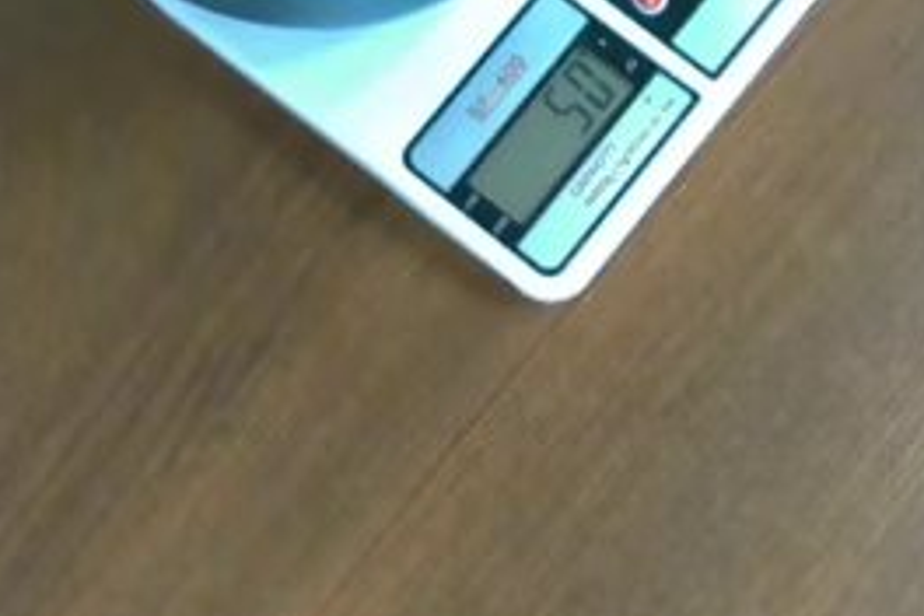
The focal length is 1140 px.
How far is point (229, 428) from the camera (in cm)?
33.3
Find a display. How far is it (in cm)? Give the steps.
Pixel: (589, 92)
Edge pixels: (494, 203), (610, 63)
Size in the image = √((610 − 494)² + (203 − 63)²) = 182 px
Real size ≈ 5.2 cm
Distance = focal length × real size / size in the image = 1140 × 5.2 / 182 = 32.6 cm
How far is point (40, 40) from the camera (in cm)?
36.7
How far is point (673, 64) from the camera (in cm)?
32.4
